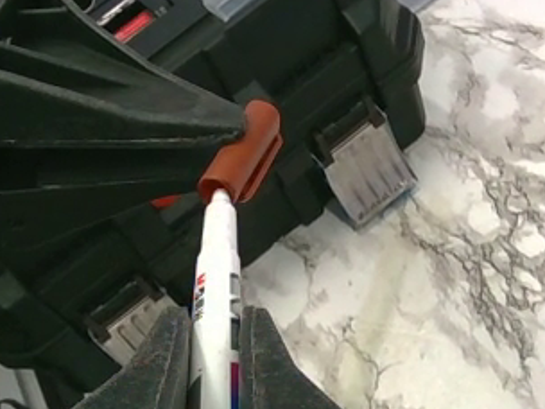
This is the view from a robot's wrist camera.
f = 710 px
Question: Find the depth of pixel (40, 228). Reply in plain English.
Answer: Pixel (40, 228) lies at roughly 21.6 centimeters from the camera.

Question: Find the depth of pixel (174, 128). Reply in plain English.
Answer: Pixel (174, 128) lies at roughly 19.4 centimeters from the camera.

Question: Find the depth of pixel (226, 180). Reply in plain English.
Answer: Pixel (226, 180) lies at roughly 18.4 centimeters from the camera.

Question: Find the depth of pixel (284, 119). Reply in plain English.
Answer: Pixel (284, 119) lies at roughly 51.9 centimeters from the camera.

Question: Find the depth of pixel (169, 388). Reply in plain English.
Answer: Pixel (169, 388) lies at roughly 10.1 centimeters from the camera.

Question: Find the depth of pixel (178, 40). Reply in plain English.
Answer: Pixel (178, 40) lies at roughly 49.7 centimeters from the camera.

